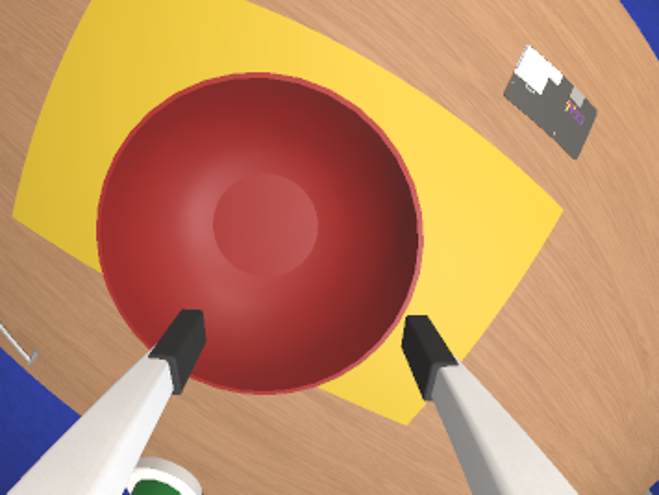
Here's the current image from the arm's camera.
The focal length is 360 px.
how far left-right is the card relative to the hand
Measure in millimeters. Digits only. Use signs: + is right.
189
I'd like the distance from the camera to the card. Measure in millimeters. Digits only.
207
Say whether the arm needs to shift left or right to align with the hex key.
left
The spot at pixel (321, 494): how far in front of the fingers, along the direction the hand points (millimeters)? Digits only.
131
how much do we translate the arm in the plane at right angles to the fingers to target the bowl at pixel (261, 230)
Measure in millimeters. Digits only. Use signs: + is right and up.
-31, 7
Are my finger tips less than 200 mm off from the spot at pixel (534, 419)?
No
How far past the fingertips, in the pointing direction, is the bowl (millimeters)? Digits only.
131
